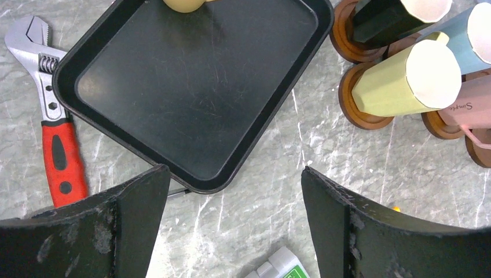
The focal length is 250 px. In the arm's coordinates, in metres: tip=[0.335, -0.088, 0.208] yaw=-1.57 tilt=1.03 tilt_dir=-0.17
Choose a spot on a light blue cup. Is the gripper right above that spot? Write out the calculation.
Light blue cup: pixel (468, 28)
Where the gripper would land: (202, 169)
Gap right in the picture ~ 0.313 m
Gap up in the picture ~ 0.178 m
Picture right, in the arm's axes = (cos(yaw), sin(yaw)) = (cos(-1.57), sin(-1.57)) = (0.001, -1.000)
Picture up, in the arm's axes = (-sin(yaw), cos(yaw)) = (1.000, 0.001)
Move = gap right * picture right + gap up * picture up = 0.313 * (0.001, -1.000) + 0.178 * (1.000, 0.001) = (0.178, -0.313) m
New position = tip + move = (0.335, -0.088) + (0.178, -0.313) = (0.513, -0.401) m
Distance to move = sqrt(0.178**2 + (-0.313)**2) = 0.360 m
Lined up (within 0.02 m)? 0.360 >= 0.02, so no
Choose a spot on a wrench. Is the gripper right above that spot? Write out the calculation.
Wrench: pixel (28, 34)
Where the gripper would land: (202, 169)
Gap right in the picture ~ -0.202 m
Gap up in the picture ~ 0.151 m
Picture right, in the arm's axes = (cos(yaw), sin(yaw)) = (cos(-1.57), sin(-1.57)) = (0.001, -1.000)
Picture up, in the arm's axes = (-sin(yaw), cos(yaw)) = (1.000, 0.001)
Move = gap right * picture right + gap up * picture up = -0.202 * (0.001, -1.000) + 0.151 * (1.000, 0.001) = (0.151, 0.202) m
New position = tip + move = (0.335, -0.088) + (0.151, 0.202) = (0.486, 0.114) m
Distance to move = sqrt(0.151**2 + 0.202**2) = 0.252 m
Lined up (within 0.02 m)? 0.252 >= 0.02, so no
